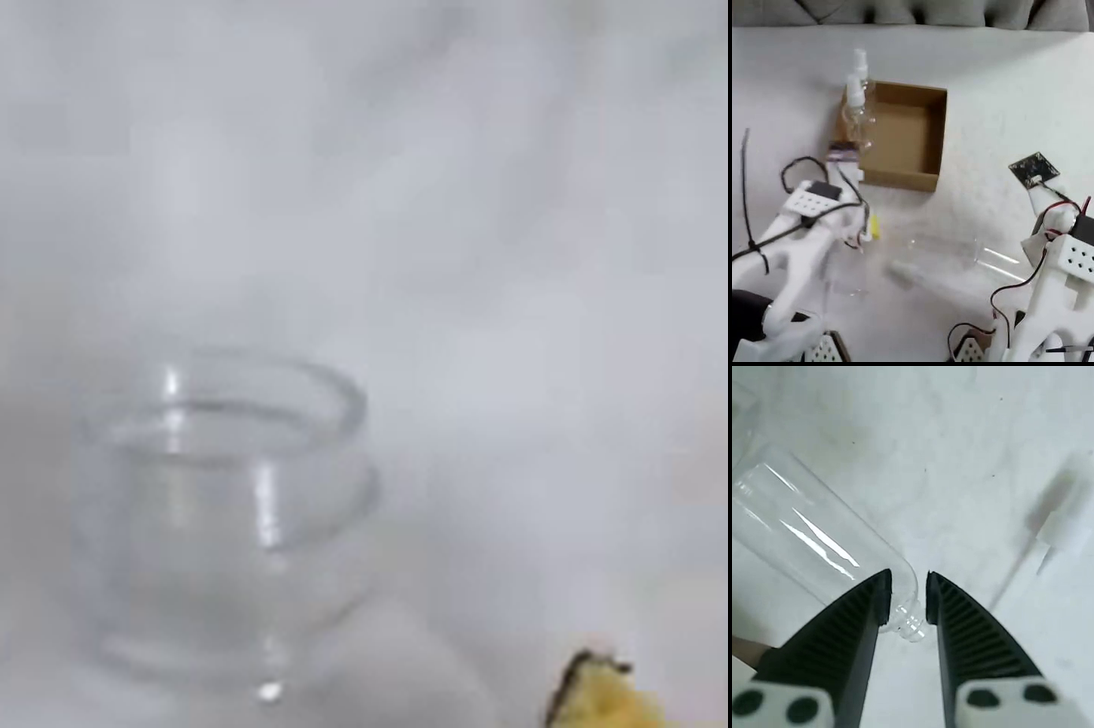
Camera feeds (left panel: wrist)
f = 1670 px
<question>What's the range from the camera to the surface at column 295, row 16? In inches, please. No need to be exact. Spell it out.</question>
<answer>Five inches</answer>
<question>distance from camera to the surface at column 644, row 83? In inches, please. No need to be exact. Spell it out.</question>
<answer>Five inches</answer>
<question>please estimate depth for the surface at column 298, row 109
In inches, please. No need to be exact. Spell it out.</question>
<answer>Five inches</answer>
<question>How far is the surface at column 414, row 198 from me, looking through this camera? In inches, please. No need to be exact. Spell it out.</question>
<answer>Five inches</answer>
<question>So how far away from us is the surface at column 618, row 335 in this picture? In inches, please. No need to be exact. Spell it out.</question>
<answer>Six inches</answer>
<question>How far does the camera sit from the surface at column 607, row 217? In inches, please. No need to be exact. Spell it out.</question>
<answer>Five inches</answer>
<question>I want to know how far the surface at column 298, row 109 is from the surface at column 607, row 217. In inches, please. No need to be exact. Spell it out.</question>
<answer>One inch</answer>
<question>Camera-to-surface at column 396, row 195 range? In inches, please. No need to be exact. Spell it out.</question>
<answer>Five inches</answer>
